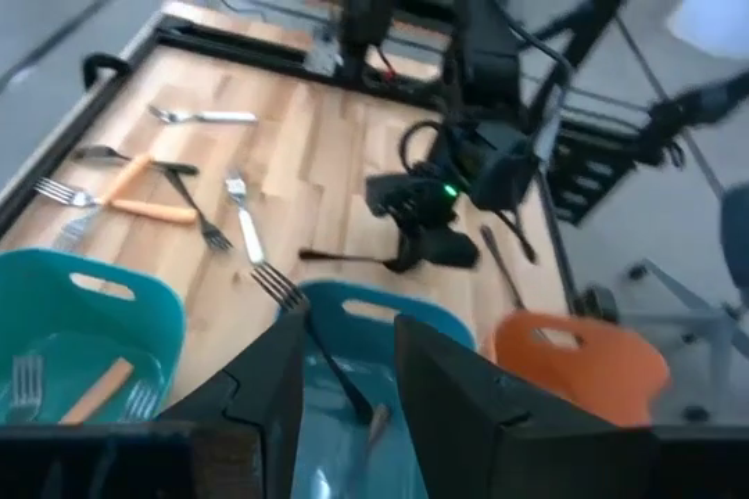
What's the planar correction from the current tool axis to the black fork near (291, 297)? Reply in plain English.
Move 26 mm left and 118 mm down.
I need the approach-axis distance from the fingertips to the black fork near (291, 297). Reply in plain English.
The black fork near (291, 297) is 268 mm ahead.
